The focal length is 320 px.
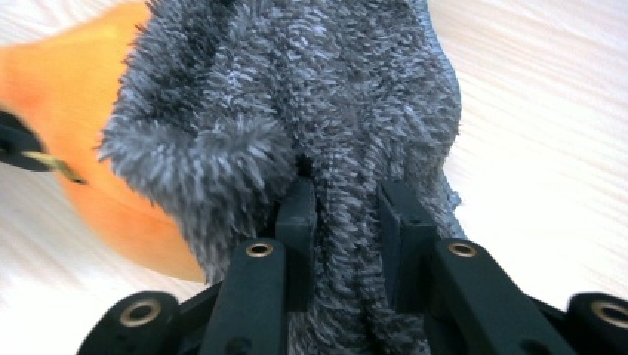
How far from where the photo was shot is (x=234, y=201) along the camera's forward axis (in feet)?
0.26

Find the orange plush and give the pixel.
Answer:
(67, 111)

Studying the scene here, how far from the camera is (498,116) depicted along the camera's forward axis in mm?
237

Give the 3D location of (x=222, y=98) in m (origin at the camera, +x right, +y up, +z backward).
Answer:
(-0.028, 0.024, -0.098)

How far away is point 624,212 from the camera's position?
7.98 inches

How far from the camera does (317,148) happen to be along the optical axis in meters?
0.10

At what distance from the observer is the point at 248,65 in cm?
10.7

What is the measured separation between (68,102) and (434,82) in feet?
0.41

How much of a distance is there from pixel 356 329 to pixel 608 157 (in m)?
0.24

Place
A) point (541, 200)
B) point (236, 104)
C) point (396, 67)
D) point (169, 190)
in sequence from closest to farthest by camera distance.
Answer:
point (169, 190)
point (236, 104)
point (396, 67)
point (541, 200)

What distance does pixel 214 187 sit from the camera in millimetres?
76

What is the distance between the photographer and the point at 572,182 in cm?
21.2

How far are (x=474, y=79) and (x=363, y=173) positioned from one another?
20.9 cm

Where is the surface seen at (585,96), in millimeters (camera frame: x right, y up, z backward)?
(210, 62, -247)

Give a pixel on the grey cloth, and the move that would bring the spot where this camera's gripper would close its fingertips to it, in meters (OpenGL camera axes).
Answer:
[326,104], offset (-0.005, 0.029, 0.014)

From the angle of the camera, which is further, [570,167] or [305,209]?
[570,167]

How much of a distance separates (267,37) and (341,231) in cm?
7.3

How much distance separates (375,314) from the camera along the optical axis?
3.38 inches

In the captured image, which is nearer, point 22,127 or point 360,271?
point 360,271
